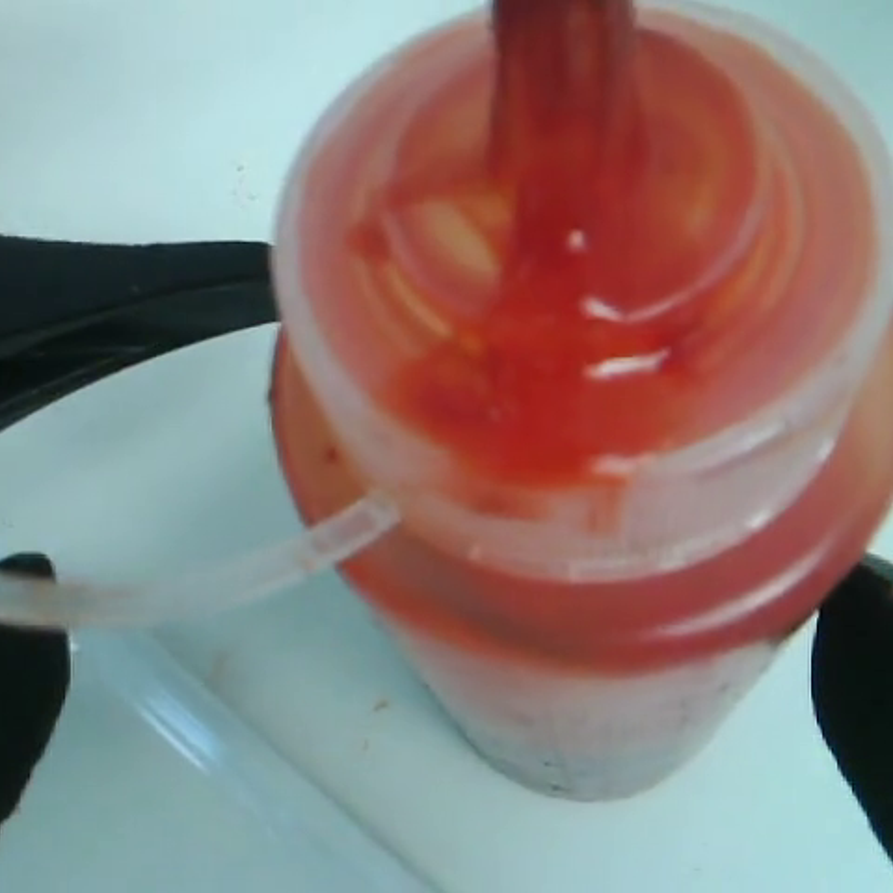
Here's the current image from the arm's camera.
For the TCP to aim directly at the bottle at pixel <609, 559>, the required in-plane correction is 15 mm right and 32 mm up.
The camera depth at the bottle at pixel <609, 559> is 82 mm.
